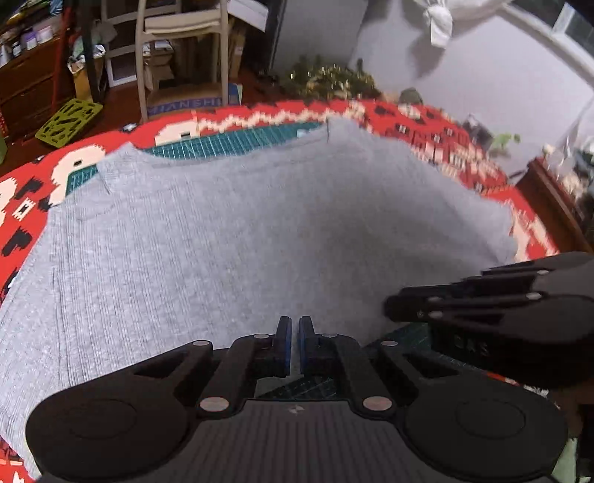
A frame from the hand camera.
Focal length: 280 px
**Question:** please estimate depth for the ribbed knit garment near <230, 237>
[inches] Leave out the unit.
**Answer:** 7.8

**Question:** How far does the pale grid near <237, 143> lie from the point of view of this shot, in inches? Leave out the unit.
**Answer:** 10.4

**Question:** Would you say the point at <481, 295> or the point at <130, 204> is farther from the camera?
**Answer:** point at <130, 204>

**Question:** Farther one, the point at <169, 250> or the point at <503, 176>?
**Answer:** point at <503, 176>

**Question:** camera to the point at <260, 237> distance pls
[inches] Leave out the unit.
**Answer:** 8.1

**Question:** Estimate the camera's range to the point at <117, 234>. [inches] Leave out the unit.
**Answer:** 7.1

